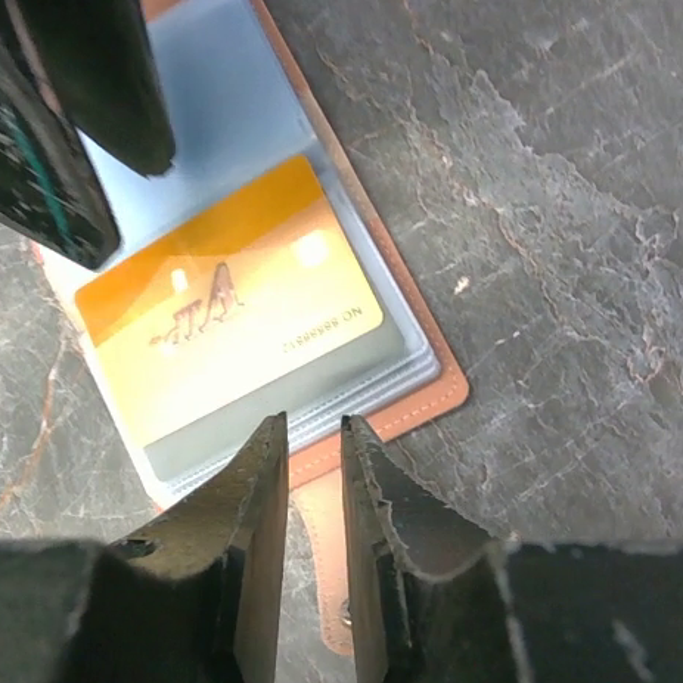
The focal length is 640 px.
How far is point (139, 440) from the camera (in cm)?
19.1
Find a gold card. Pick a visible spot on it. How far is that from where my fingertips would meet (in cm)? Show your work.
Where the fingertips would meet: pixel (313, 428), depth ~ 15.0 cm
Gold card: pixel (242, 295), depth ~ 18.7 cm
Forward = object depth - fingertip depth = 18.7 - 15.0 = 3.7 cm
Right of the fingertips ~ -2.1 cm
Down from the fingertips ~ -3.4 cm
Straight-line distance = sqrt(forward**2 + right**2 + down**2) = sqrt(3.7**2 + (-2.1)**2 + (-3.4)**2) = 5.4 cm
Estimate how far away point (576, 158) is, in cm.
17.4
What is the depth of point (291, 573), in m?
0.20
